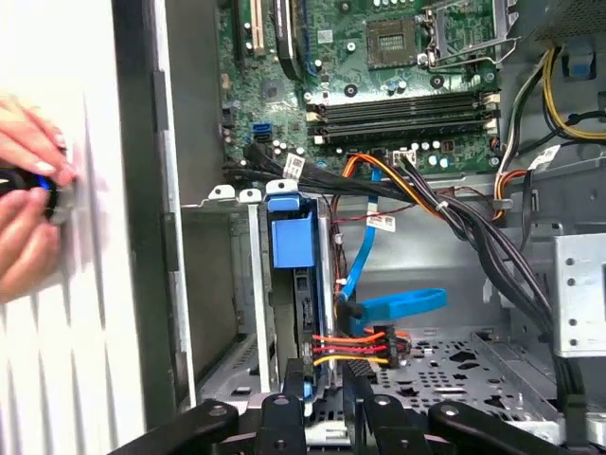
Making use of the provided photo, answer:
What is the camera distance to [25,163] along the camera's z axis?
34.1cm

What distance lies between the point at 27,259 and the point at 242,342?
0.733ft

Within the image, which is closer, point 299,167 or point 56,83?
point 299,167

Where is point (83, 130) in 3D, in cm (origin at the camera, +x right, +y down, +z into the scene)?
(-22.9, -10.7, 39.4)

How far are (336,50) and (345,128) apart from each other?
7.3cm

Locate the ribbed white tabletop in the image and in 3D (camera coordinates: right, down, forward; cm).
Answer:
[57, 380], at (-26.8, 16.3, 40.8)

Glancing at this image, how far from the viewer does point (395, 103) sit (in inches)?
12.81

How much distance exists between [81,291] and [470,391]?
38.2 cm

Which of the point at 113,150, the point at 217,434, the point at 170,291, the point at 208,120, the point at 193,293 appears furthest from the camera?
the point at 113,150

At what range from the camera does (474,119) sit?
12.37 inches

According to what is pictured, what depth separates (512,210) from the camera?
0.29 meters

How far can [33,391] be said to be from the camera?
413 millimetres

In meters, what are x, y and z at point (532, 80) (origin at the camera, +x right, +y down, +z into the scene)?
(0.192, -0.125, 0.307)

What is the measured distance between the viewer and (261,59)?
346 mm

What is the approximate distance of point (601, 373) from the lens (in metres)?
0.21

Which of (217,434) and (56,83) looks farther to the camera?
(56,83)

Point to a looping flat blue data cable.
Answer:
[379, 303]

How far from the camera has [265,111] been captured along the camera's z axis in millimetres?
347

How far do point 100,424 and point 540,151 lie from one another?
51.5cm
